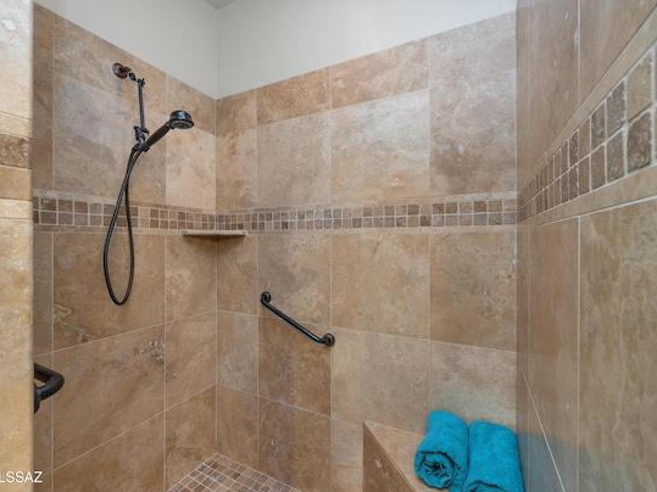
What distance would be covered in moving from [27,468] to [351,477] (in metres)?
1.21

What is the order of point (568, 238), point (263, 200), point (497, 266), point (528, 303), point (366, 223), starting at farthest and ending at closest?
point (263, 200) → point (366, 223) → point (497, 266) → point (528, 303) → point (568, 238)

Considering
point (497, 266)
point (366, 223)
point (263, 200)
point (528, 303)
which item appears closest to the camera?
point (528, 303)

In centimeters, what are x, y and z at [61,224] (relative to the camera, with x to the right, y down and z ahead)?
(-97, -8, 102)

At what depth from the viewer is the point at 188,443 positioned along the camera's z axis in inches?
58.5

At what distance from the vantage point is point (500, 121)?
1.00 meters

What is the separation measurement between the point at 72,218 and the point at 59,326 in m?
0.40

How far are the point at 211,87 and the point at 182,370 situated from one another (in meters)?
1.55

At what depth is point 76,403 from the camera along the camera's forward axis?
1076 millimetres

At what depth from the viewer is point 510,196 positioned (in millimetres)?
990

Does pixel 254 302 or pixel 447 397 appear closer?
pixel 447 397

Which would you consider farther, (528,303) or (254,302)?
(254,302)

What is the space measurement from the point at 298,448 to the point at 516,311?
3.82ft

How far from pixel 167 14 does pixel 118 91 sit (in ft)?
1.72

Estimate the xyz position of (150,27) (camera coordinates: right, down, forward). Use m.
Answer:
(-0.84, -1.03, 1.30)

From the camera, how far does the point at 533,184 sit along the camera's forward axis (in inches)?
27.4

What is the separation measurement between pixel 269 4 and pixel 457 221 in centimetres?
145

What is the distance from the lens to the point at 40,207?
0.97m

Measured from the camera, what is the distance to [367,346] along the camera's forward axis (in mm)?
1227

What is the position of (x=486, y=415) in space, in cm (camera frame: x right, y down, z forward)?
(57, 61, 103)

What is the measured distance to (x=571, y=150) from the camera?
406 millimetres

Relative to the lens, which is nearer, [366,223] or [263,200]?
[366,223]

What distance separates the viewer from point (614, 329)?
28cm
